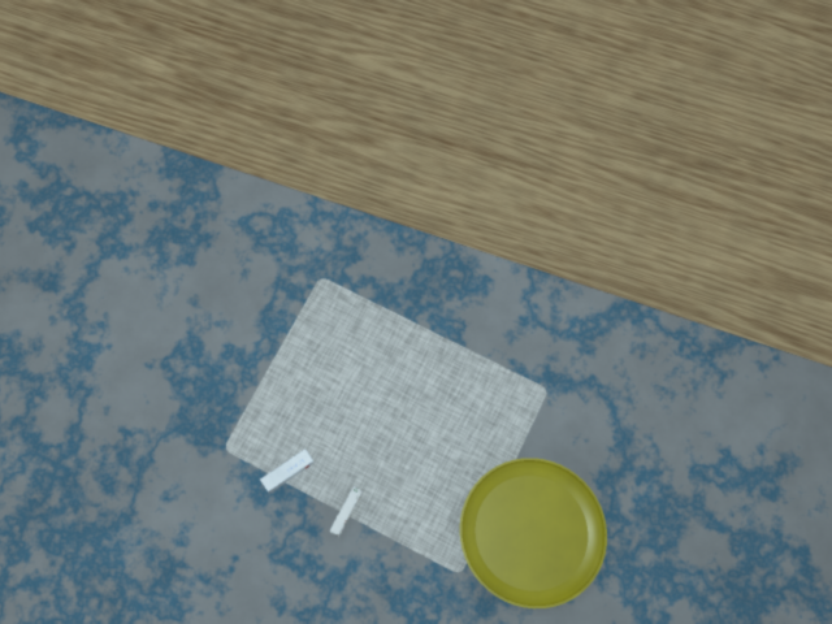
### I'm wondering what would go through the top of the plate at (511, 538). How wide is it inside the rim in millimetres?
around 150 mm

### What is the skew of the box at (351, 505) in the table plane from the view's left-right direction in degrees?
around 63 deg

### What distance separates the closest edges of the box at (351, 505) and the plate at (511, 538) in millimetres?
around 106 mm

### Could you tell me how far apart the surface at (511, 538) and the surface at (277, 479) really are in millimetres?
around 255 mm

